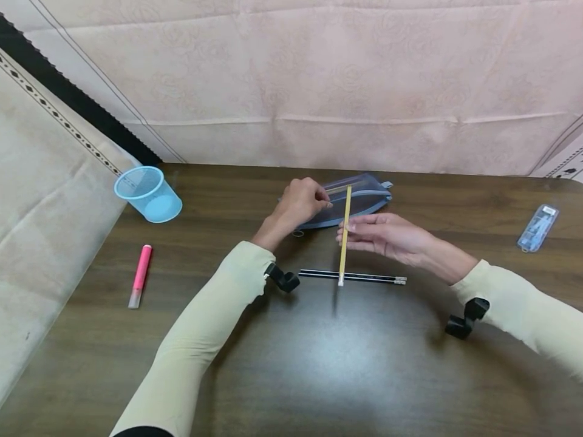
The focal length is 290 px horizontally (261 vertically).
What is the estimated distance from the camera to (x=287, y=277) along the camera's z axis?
434 millimetres

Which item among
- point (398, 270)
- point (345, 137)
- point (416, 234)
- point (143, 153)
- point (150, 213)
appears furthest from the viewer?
point (143, 153)

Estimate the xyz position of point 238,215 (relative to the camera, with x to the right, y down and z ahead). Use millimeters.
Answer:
(-111, -7, 616)

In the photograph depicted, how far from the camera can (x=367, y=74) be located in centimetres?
43.4

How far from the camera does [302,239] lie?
56.3 cm

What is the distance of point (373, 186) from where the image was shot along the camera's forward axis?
23.61 inches

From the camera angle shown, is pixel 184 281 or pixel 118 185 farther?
pixel 118 185

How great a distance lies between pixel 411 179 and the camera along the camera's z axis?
2.145ft

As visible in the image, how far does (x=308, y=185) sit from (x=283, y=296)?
0.704 feet

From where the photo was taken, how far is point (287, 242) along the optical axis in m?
0.563

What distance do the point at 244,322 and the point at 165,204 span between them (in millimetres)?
340

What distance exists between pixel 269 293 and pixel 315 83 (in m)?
0.400

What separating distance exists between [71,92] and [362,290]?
62.7cm

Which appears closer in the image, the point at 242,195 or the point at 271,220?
the point at 271,220

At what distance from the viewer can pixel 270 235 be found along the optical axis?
0.426 m

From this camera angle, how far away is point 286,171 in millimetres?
699

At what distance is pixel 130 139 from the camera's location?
65.5 cm

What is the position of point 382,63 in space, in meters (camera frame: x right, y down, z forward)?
(0.133, -0.251, 0.413)

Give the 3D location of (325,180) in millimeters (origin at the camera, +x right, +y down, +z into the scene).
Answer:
(84, -104, 704)

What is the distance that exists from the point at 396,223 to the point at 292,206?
0.525 feet

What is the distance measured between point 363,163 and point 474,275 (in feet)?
1.222

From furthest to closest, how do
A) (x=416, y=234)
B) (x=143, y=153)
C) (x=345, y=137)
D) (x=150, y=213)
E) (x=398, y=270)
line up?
(x=143, y=153), (x=150, y=213), (x=345, y=137), (x=398, y=270), (x=416, y=234)

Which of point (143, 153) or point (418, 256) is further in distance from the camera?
point (143, 153)
